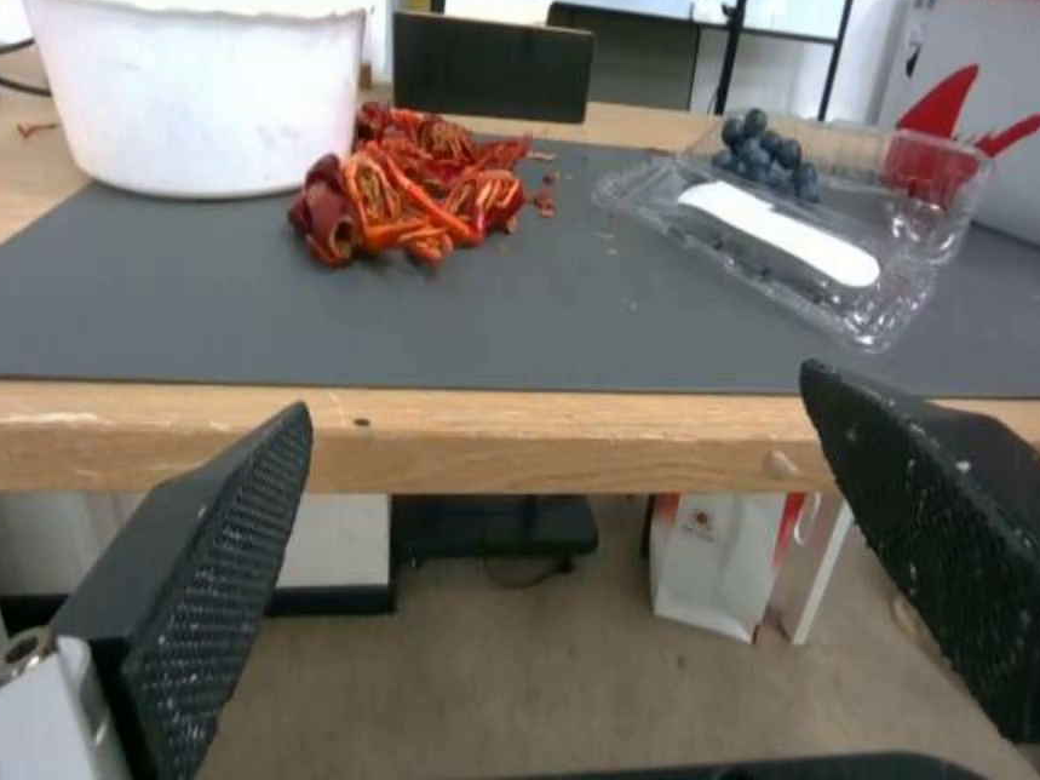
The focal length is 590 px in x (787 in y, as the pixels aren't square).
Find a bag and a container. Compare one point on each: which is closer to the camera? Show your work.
Bag: pixel (716, 545), depth ≈ 112.1 cm
Container: pixel (202, 85), depth ≈ 34.0 cm
Comparison: 34.0 < 112.1
Answer: container
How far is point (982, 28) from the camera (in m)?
0.50
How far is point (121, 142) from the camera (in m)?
0.35
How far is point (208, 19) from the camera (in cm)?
32.4
